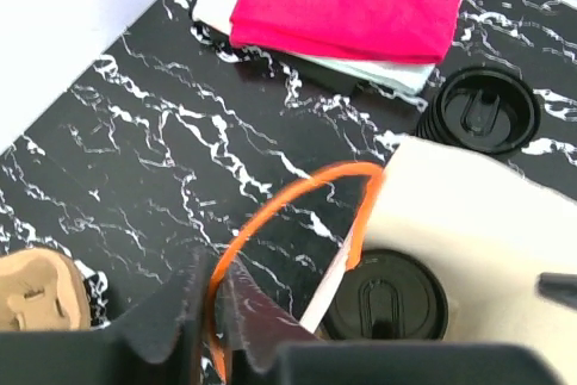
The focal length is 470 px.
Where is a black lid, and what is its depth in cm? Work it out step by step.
Position in the image: (485, 109)
Edges: (436, 97), (539, 122)
Size in pixels = √((539 − 436)² + (122 − 97)²) = 106 px
True size ≈ 8.8 cm
Distance = focal length × true size / size in pixels = 470 × 8.8 / 106 = 39.0 cm
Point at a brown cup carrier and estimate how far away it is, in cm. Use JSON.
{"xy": [26, 290], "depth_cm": 45.2}
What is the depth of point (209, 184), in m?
0.505
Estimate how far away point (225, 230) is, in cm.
48.4
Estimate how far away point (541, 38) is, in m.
0.512
